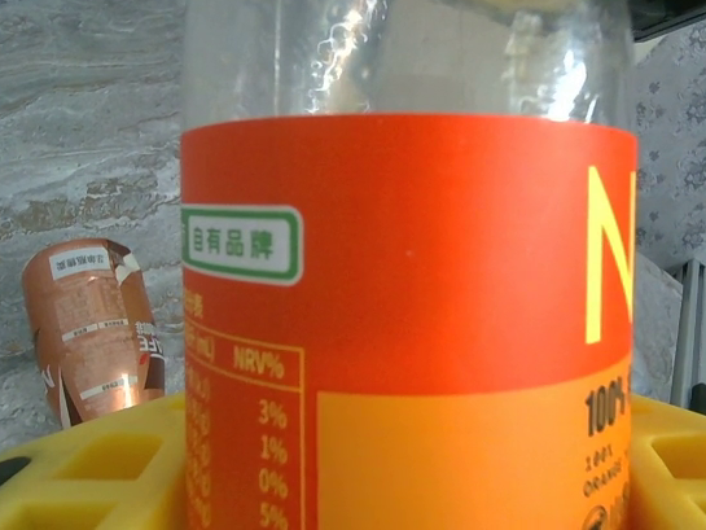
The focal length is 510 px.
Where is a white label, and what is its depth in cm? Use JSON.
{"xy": [88, 258], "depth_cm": 27.2}
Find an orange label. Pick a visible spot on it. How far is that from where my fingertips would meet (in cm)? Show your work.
Where the fingertips would meet: at (406, 411), depth ≈ 9.3 cm
Orange label: at (411, 283), depth ≈ 4.6 cm
Ahead = object depth - fingertip depth = 4.6 - 9.3 = -4.7 cm
Right of the fingertips ≈ 0.0 cm
Down from the fingertips ≈ -2.9 cm
Total distance = √(ahead² + right² + down²) = √((-4.7)² + 0.0² + (-2.9)²) = 5.5 cm
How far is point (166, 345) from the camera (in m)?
0.326
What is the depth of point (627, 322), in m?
0.060
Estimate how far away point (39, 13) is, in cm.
45.9
